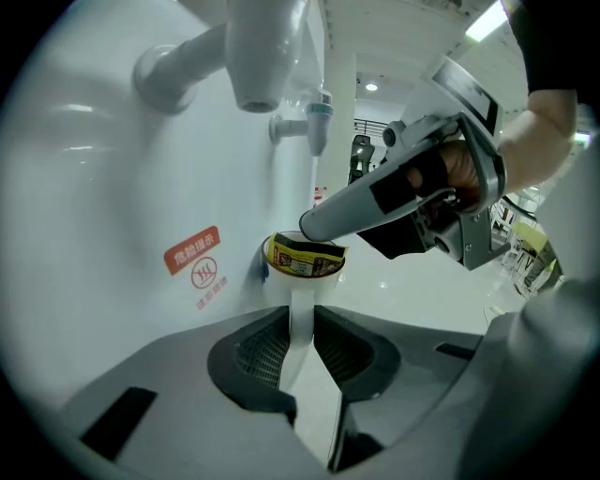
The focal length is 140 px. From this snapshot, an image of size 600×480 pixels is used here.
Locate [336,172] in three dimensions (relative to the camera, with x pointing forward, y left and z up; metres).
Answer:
(1.166, -0.316, 0.593)

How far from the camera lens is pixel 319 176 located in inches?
47.58

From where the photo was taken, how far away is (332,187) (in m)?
1.224

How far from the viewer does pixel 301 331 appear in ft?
0.304

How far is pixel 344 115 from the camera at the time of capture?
93.8cm

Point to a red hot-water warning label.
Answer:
[192, 250]

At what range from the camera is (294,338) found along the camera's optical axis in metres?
0.093

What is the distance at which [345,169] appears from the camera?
113.8cm

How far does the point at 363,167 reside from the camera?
2.581 metres

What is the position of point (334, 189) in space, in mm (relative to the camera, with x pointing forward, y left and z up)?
(1227, -308, 455)

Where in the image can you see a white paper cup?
(302, 286)

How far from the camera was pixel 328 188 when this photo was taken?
48.59 inches

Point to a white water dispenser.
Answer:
(113, 158)
